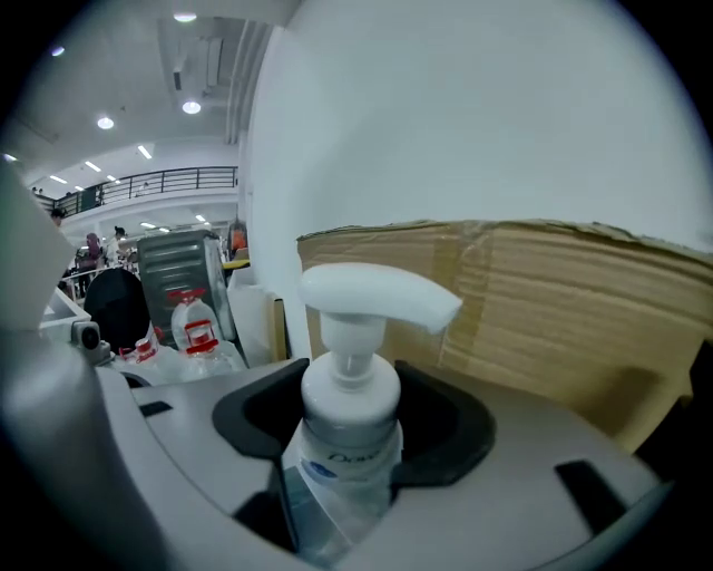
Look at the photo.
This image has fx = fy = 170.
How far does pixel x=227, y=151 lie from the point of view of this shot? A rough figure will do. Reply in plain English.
Depth: 155 inches.

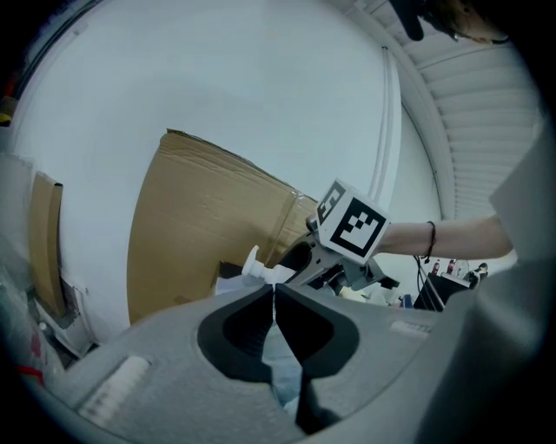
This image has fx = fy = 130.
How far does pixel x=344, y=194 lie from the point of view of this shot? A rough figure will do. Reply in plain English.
Depth: 5 inches.

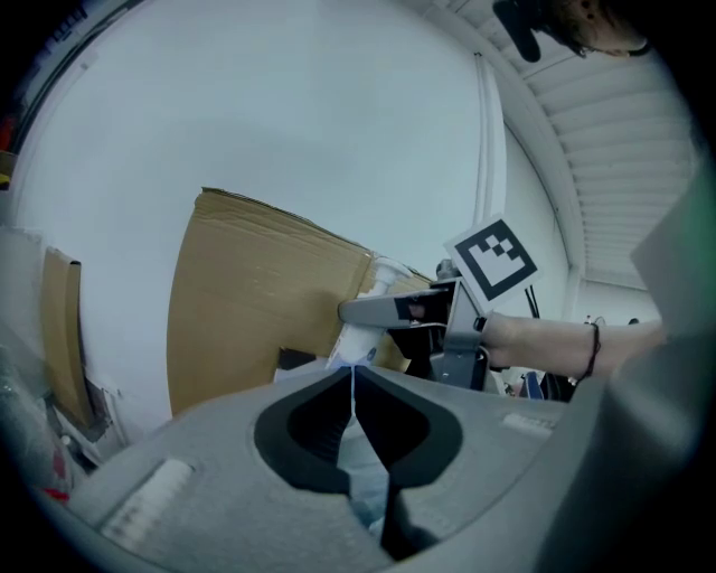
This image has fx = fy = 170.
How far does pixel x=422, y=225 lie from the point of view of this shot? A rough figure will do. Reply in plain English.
Depth: 14 inches.

